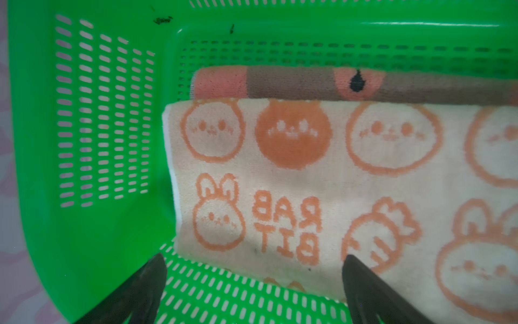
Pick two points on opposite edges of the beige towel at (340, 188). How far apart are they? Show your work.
True span ≈ 13.6 cm
Opposite edges: (338, 299), (343, 102)
Span in pixels = √((343 − 338)² + (299 − 102)²) = 197 px
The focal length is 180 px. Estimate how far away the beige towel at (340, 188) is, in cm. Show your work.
Depth = focal length × true span / span in pixels = 180 × 13.6 / 197 = 12.4 cm
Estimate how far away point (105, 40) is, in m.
0.132
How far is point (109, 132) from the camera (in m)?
0.150
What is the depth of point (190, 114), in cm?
13.5
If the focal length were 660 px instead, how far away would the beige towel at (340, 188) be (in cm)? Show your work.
Depth = focal length × true span / span in pixels = 660 × 13.6 / 197 = 45.6 cm
